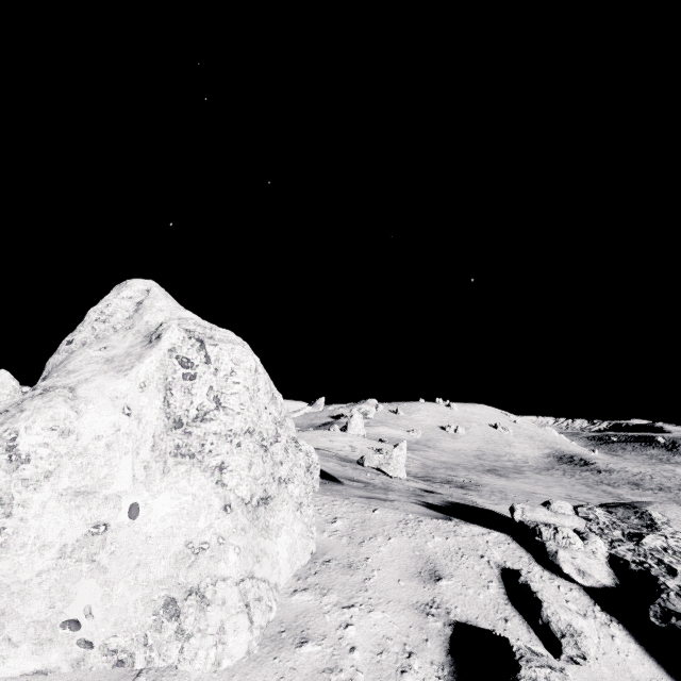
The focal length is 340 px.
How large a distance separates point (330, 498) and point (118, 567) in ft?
8.61

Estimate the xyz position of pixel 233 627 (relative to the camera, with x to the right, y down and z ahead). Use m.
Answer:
(-0.63, 1.70, 2.02)

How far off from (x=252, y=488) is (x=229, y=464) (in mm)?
301

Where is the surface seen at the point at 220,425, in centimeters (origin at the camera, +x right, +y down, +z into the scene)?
(-88, 62, 250)

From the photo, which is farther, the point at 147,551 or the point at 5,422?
the point at 147,551

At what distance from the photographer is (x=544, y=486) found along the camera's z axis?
47.5 m

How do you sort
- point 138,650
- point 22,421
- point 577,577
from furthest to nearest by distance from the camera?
1. point 577,577
2. point 138,650
3. point 22,421

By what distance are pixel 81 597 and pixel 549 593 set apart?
10.9 feet

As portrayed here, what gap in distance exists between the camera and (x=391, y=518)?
388 cm

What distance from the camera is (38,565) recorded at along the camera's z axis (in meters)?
1.73

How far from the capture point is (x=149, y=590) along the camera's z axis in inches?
78.7

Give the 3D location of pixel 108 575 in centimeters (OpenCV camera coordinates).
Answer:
(-131, 132, 192)

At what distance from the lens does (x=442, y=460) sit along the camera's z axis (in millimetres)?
61188

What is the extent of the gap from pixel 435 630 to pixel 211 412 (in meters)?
2.24

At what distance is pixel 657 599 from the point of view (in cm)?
276

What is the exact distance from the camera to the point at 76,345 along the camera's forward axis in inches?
118

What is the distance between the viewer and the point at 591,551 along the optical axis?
3.34m

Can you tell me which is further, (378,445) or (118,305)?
(378,445)

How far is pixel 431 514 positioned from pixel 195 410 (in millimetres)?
3388

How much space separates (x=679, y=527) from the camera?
3699 millimetres

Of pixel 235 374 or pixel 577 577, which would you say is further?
pixel 577 577

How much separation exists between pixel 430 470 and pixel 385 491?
33155 millimetres

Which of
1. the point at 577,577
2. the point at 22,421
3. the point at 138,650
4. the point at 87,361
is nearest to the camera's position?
the point at 22,421
